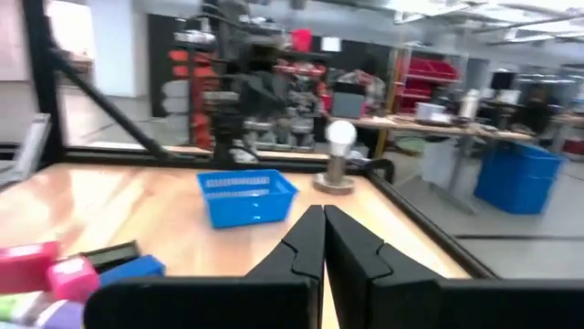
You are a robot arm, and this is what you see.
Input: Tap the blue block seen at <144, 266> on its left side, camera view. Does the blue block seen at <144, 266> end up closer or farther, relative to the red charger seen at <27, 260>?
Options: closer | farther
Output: farther
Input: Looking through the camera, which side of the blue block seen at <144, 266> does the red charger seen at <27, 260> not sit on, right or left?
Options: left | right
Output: right
